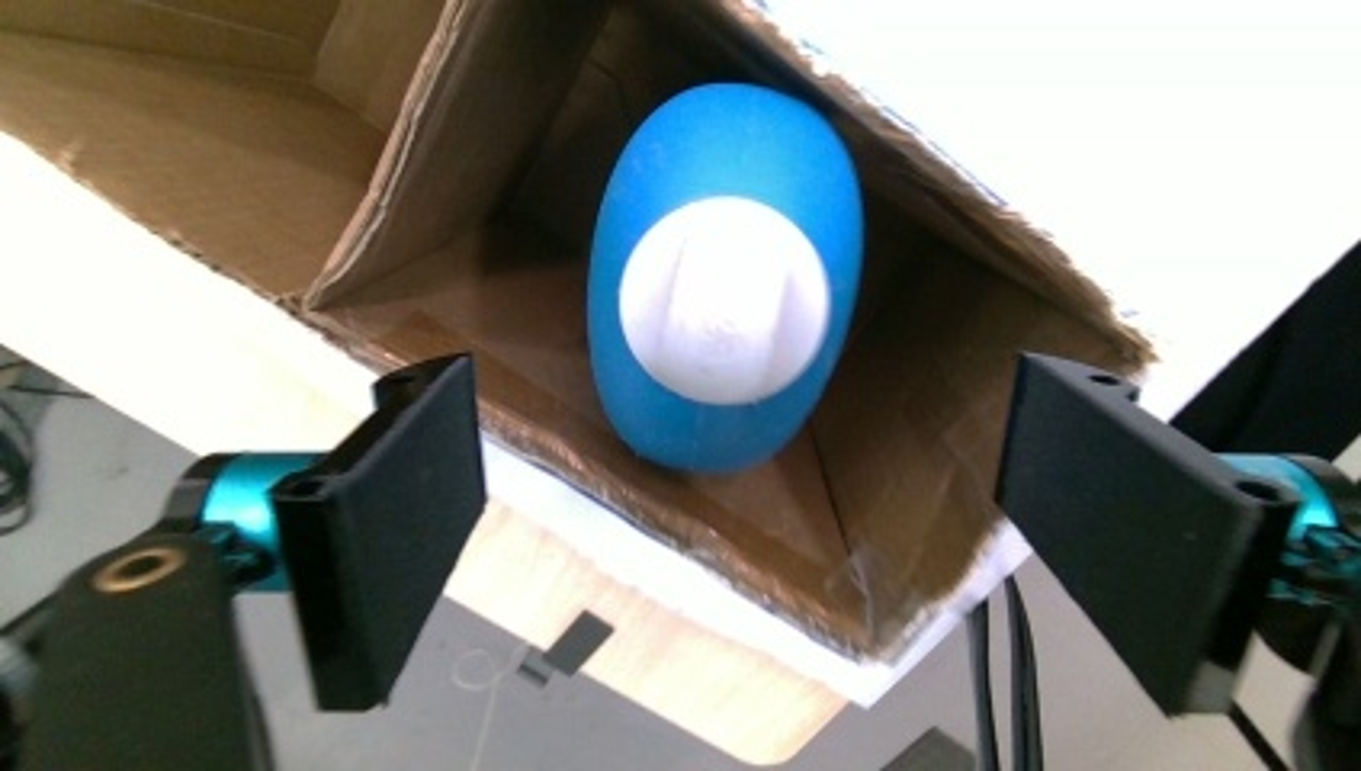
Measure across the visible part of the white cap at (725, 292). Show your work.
Real size ≈ 3.6 cm
Opposite edges: (725, 197), (725, 403)
Apparent size = 403 - 197 = 206 px
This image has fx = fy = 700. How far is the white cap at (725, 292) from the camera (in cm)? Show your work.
Depth = focal length * real size / apparent size = 700 * 3.6 / 206 = 12.2 cm
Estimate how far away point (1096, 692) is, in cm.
115.2
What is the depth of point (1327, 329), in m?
0.338
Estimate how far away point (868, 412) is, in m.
0.247
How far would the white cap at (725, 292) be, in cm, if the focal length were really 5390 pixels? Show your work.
Depth = focal length * real size / apparent size = 5390 * 3.6 / 206 = 94.2 cm
